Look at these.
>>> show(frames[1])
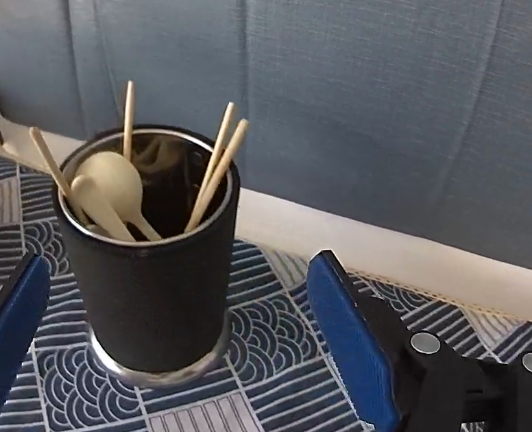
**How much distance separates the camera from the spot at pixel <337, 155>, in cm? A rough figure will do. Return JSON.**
{"value_cm": 39}

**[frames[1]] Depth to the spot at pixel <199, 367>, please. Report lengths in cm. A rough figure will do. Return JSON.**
{"value_cm": 31}

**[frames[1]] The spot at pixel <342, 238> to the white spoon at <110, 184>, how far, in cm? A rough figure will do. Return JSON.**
{"value_cm": 26}

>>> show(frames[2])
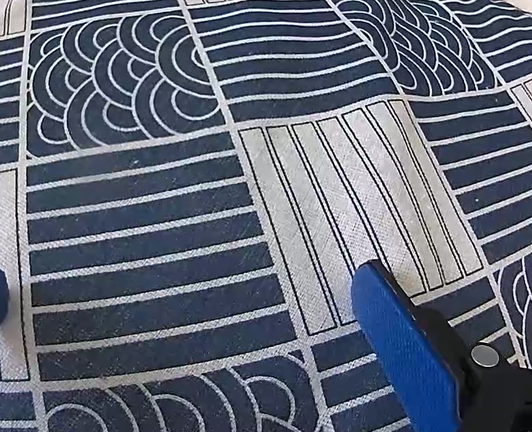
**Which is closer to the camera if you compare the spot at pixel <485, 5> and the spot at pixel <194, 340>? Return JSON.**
{"value": "spot at pixel <194, 340>"}

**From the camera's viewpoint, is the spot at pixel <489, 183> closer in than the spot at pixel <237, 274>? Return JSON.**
{"value": false}

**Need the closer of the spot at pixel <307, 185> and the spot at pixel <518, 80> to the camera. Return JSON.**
{"value": "spot at pixel <307, 185>"}

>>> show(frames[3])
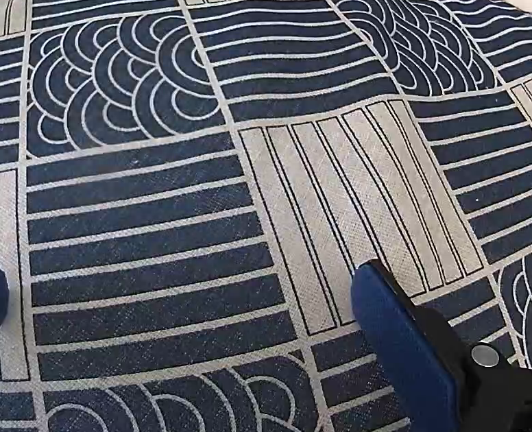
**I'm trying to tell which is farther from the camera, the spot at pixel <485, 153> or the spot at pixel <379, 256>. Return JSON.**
{"value": "spot at pixel <485, 153>"}

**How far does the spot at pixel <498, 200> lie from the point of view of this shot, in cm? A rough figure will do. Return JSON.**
{"value_cm": 15}

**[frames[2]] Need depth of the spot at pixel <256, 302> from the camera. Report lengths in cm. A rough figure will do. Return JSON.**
{"value_cm": 12}

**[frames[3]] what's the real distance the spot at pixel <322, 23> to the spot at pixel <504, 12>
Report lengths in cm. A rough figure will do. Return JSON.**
{"value_cm": 13}

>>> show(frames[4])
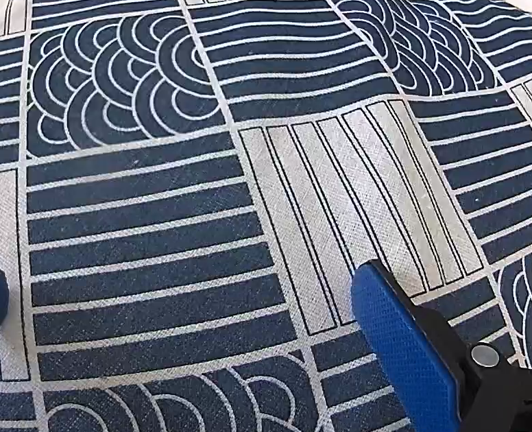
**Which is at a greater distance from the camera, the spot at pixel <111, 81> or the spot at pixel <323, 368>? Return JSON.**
{"value": "spot at pixel <111, 81>"}

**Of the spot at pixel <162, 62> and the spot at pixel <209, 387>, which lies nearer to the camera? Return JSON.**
{"value": "spot at pixel <209, 387>"}

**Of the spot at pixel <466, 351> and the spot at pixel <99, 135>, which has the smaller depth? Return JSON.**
{"value": "spot at pixel <466, 351>"}

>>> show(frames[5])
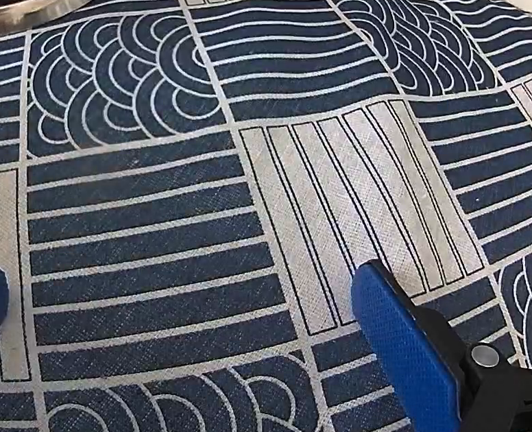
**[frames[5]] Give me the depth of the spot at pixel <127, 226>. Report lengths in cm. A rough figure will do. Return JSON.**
{"value_cm": 12}

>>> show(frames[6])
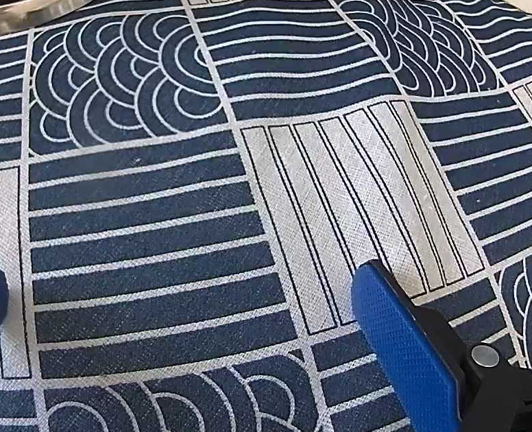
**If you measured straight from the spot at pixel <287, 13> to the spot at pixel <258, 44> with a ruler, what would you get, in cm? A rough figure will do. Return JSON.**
{"value_cm": 3}

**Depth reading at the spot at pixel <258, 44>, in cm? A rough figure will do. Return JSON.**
{"value_cm": 17}

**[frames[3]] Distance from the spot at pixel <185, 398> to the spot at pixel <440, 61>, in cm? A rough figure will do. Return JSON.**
{"value_cm": 18}

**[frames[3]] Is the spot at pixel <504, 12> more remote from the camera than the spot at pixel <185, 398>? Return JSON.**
{"value": true}

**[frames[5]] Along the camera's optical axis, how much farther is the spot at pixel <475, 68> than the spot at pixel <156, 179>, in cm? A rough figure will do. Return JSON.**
{"value_cm": 5}

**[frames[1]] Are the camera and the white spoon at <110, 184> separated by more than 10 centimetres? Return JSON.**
{"value": true}

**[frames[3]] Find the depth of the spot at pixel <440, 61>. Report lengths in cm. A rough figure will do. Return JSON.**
{"value_cm": 18}

